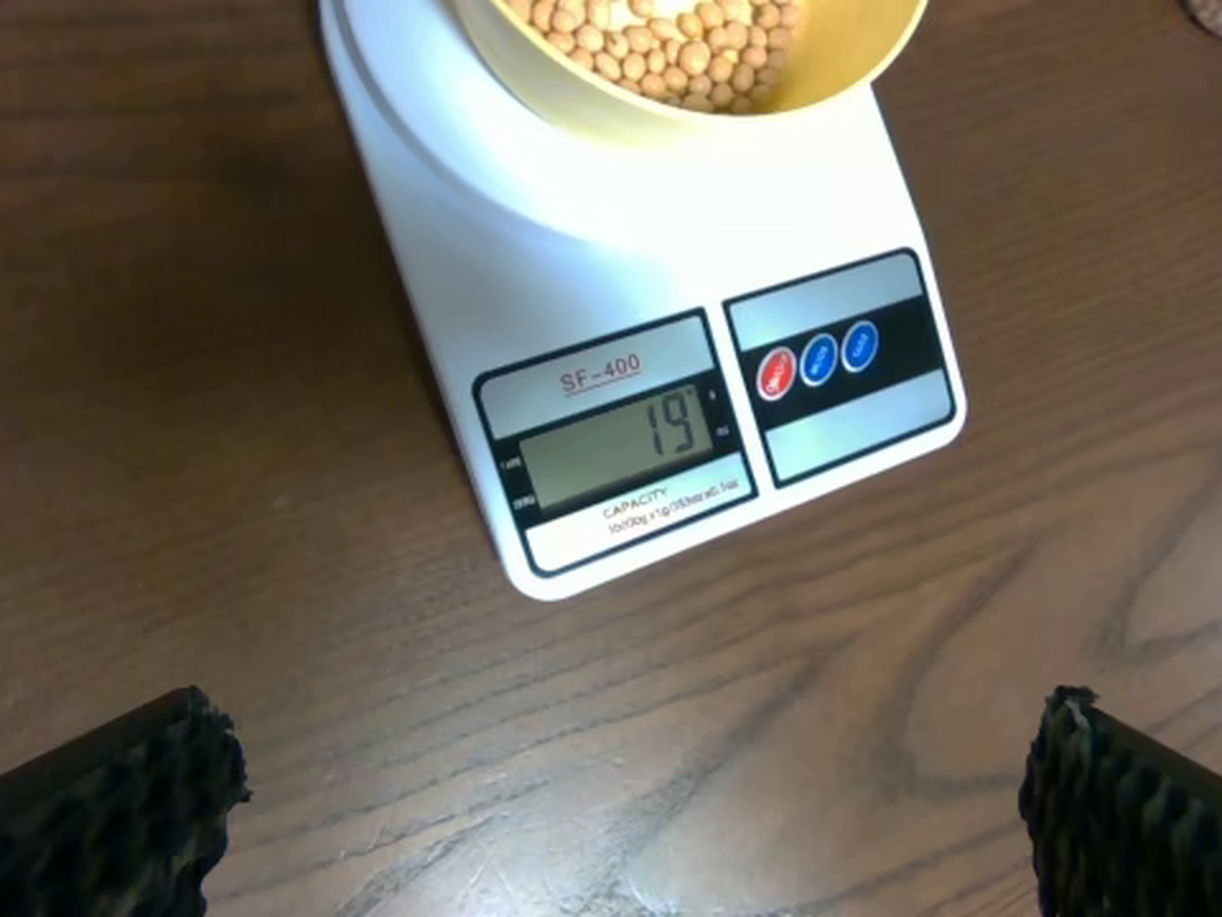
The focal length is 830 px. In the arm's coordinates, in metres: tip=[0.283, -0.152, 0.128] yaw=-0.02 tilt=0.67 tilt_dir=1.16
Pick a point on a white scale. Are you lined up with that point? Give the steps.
White scale: at (678, 306)
Going straight down, the gripper lands at: (487, 654)
Offset right in the picture ≈ 0.044 m
Offset up in the picture ≈ 0.094 m
Picture right, in the arm's axes = (cos(yaw), sin(yaw)) = (cos(-0.02), sin(-0.02)) = (1.000, -0.020)
Picture up, in the arm's axes = (-sin(yaw), cos(yaw)) = (0.020, 1.000)
Move = offset right * picture right + offset up * picture up = 0.044 * (1.000, -0.020) + 0.094 * (0.020, 1.000) = (0.046, 0.093) m
New position = tip + move = (0.283, -0.152) + (0.046, 0.093) = (0.329, -0.059) m
Distance to move = sqrt(0.046^2 + 0.093^2) = 0.104 m
Lined up (within 0.02 m)? 0.104 >= 0.02, so no
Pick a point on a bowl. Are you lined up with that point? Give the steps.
Bowl: at (556, 87)
Going straight down, the gripper lands at: (487, 654)
Offset right in the picture ≈ 0.000 m
Offset up in the picture ≈ 0.121 m
Picture right, in the arm's axes = (cos(yaw), sin(yaw)) = (cos(-0.02), sin(-0.02)) = (1.000, -0.020)
Picture up, in the arm's axes = (-sin(yaw), cos(yaw)) = (0.020, 1.000)
Move = offset right * picture right + offset up * picture up = 0.000 * (1.000, -0.020) + 0.121 * (0.020, 1.000) = (0.002, 0.121) m
New position = tip + move = (0.283, -0.152) + (0.002, 0.121) = (0.285, -0.031) m
Distance to move = sqrt(0.002^2 + 0.121^2) = 0.121 m
Lined up (within 0.02 m)? 0.121 >= 0.02, so no
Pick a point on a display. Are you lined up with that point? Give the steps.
Display: at (640, 436)
Going straight down, the gripper lands at: (487, 654)
Offset right in the picture ≈ 0.036 m
Offset up in the picture ≈ 0.059 m
Picture right, in the arm's axes = (cos(yaw), sin(yaw)) = (cos(-0.02), sin(-0.02)) = (1.000, -0.020)
Picture up, in the arm's axes = (-sin(yaw), cos(yaw)) = (0.020, 1.000)
Move = offset right * picture right + offset up * picture up = 0.036 * (1.000, -0.020) + 0.059 * (0.020, 1.000) = (0.037, 0.058) m
New position = tip + move = (0.283, -0.152) + (0.037, 0.058) = (0.320, -0.094) m
Distance to move = sqrt(0.037^2 + 0.058^2) = 0.069 m
Lined up (within 0.02 m)? 0.069 >= 0.02, so no
